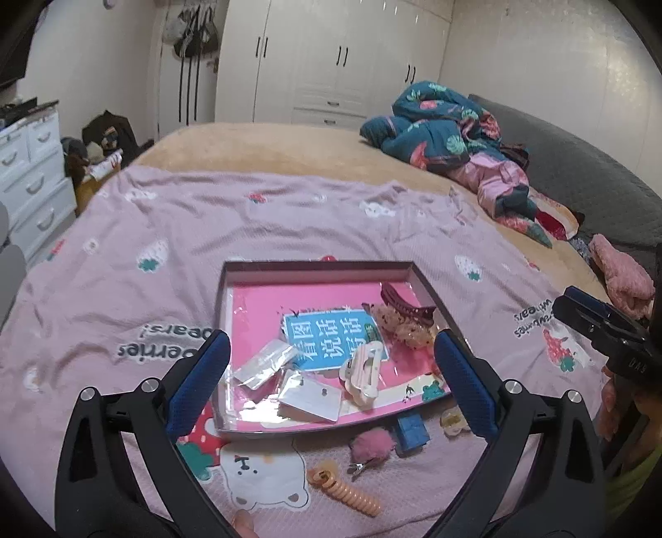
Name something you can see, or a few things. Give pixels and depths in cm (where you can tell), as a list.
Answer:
- small blue box [412,433]: 20.1 cm
- beige scrunchie [399,323]: 30.9 cm
- pale pink clip [364,375]: 24.7 cm
- orange coil tie [344,488]
- pink pom-pom clip [370,445]: 18.2 cm
- shallow dark box [232,273]: 33.6 cm

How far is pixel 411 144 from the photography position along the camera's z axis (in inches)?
43.68

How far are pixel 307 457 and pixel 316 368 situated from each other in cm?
10.4

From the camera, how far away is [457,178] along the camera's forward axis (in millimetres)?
1053

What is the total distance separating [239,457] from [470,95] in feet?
8.90

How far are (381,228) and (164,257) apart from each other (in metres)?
0.42

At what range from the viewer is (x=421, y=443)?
0.19 meters

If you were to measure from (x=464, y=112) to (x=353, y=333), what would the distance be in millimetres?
1286

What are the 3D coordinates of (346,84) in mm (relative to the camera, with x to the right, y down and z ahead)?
(164, -1825, 2132)

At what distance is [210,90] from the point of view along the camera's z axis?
2.22 meters

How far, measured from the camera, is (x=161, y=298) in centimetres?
28.6

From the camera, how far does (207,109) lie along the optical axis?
2368mm

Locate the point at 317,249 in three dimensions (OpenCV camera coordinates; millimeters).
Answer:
(-23, -25, 437)

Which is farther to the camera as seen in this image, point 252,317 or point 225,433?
point 252,317

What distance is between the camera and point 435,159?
1.06 metres

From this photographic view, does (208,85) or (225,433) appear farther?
(208,85)

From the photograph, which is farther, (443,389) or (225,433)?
(443,389)

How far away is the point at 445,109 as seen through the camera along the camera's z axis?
3.475 feet
